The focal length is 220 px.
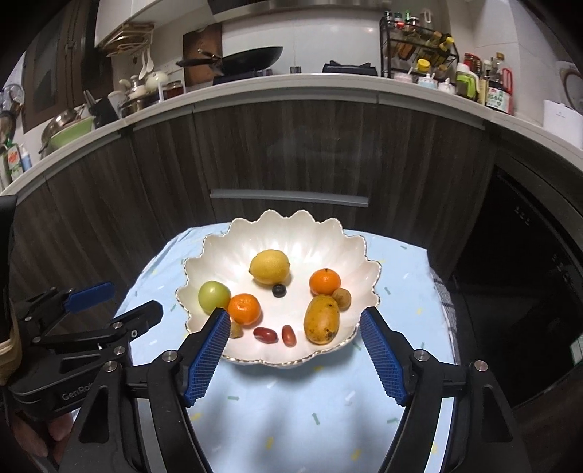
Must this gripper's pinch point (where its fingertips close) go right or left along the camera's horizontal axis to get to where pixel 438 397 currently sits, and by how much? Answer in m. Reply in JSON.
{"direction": "right", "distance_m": 0.047}

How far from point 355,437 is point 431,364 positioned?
198 millimetres

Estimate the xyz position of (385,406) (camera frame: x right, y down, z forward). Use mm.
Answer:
(106, 183, 203)

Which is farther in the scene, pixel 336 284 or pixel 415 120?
pixel 415 120

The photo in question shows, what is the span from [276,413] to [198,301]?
0.18 metres

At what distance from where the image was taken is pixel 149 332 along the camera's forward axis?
0.29 metres

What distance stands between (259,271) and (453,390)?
29.5cm

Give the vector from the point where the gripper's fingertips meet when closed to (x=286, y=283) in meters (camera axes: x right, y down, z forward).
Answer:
(-0.014, 0.016, 0.230)

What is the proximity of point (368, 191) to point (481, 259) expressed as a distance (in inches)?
17.61

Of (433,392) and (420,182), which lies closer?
(433,392)

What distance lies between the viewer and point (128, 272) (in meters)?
0.82

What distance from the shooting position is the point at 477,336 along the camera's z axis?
560mm

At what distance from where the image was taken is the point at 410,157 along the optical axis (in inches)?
22.17

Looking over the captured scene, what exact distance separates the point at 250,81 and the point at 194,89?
2.617 feet

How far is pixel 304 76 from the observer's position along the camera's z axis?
18.23 inches

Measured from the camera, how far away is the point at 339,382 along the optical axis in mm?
237

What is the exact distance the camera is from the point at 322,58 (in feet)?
2.64

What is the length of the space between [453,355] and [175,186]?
1009mm

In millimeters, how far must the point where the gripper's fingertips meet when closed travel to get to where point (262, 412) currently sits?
177

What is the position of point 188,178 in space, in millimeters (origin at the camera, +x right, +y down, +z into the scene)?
(-413, -283, 776)

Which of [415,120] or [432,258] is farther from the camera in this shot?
[432,258]

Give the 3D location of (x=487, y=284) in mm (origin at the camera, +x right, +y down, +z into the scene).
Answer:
(613, 108, 516)

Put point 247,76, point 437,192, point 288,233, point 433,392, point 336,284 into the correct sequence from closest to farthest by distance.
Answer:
point 433,392, point 336,284, point 288,233, point 437,192, point 247,76

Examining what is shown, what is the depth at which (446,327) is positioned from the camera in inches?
10.38

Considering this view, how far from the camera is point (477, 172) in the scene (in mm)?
511

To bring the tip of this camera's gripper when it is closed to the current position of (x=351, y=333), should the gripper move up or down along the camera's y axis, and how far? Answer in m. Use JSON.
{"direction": "down", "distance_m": 0.053}

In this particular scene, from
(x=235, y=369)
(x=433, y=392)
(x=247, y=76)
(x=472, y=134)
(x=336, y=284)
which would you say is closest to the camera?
(x=433, y=392)
